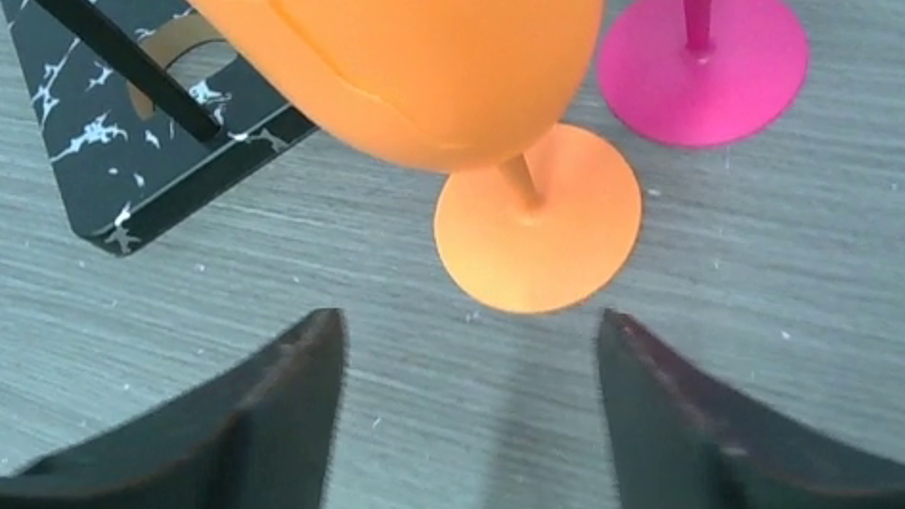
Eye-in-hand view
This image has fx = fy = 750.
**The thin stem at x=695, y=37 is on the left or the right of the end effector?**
right

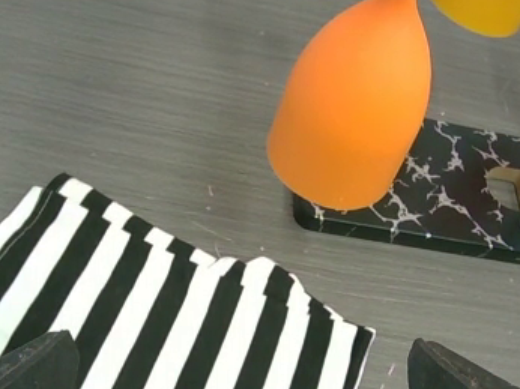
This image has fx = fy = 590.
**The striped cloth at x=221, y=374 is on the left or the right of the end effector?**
left

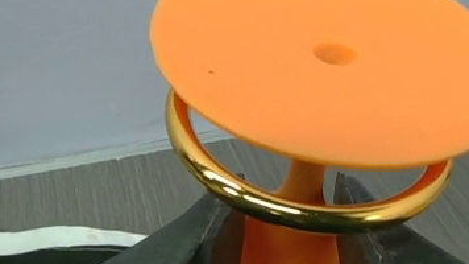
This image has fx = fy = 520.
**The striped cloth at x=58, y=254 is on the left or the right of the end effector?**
left

